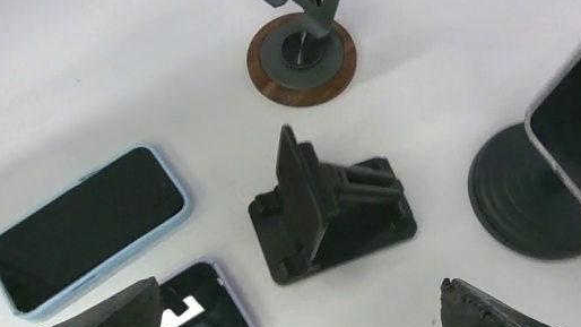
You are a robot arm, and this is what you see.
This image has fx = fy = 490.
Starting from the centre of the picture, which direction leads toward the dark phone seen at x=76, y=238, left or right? left
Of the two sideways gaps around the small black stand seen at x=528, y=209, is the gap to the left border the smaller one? no
